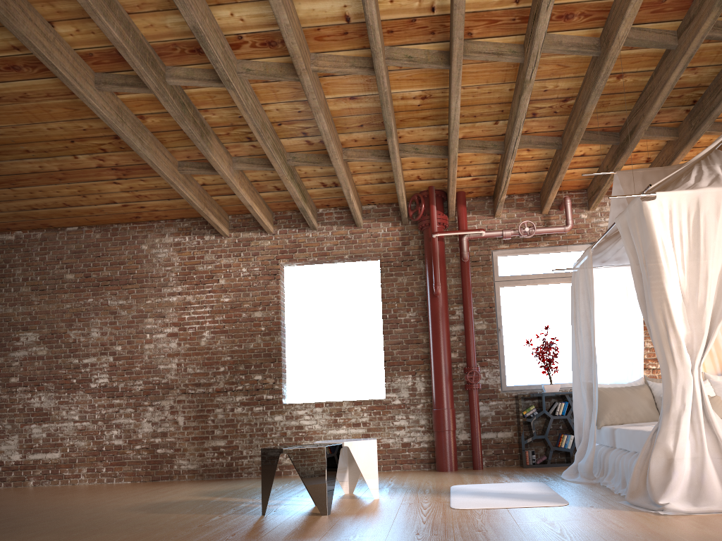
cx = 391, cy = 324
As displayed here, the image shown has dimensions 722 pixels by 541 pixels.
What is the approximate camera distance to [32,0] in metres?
4.20

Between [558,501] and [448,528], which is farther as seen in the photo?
[558,501]

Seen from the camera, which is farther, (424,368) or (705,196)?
(424,368)

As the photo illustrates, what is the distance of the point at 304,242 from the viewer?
26.4 ft

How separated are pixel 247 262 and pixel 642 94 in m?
4.97

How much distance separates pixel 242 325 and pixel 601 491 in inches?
191

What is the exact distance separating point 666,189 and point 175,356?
6007mm

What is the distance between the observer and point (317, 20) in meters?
4.52

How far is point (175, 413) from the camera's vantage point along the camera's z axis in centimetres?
785

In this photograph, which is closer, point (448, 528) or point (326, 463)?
point (448, 528)

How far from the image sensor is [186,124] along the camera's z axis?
17.6 feet

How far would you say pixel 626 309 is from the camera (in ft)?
20.7

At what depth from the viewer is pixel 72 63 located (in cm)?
470

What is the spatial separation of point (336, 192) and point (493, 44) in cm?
315

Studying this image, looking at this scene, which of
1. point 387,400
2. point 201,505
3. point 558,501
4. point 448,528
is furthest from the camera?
point 387,400

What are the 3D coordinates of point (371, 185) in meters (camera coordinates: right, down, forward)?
(-0.25, -1.66, 7.43)

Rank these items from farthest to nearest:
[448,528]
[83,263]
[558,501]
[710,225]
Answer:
[83,263] > [558,501] > [710,225] > [448,528]

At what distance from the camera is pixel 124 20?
4.32 meters

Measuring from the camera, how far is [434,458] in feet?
24.7

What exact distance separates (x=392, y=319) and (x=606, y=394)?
9.34ft

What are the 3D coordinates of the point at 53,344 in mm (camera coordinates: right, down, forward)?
(-4407, 259, 8110)

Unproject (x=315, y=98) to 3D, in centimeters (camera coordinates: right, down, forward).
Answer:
(-63, -184, 505)

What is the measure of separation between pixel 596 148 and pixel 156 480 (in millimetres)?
6498
